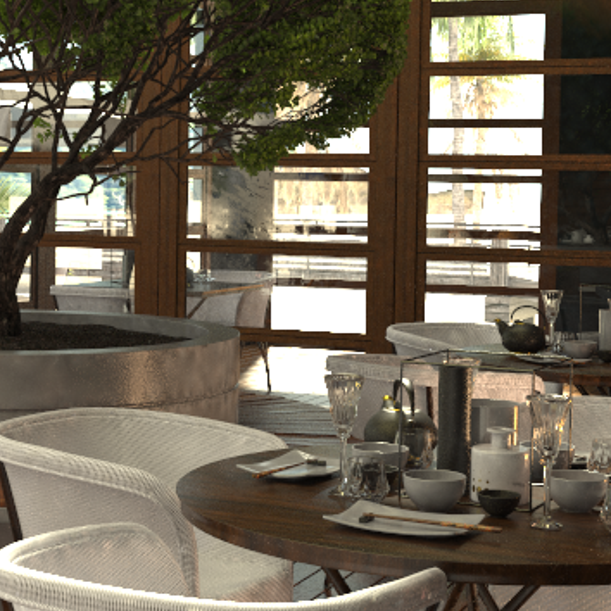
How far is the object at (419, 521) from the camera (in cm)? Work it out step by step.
Edge pixels: (343, 510), (490, 529)
Real span: about 25.6 cm
Span in the image = sqrt((490 - 343)^2 + (529 - 510)^2) = 148 px
Focal length: about 1530 px
Depth = focal length * real span / span in the image = 1530 * 25.6 / 148 = 264.6 cm
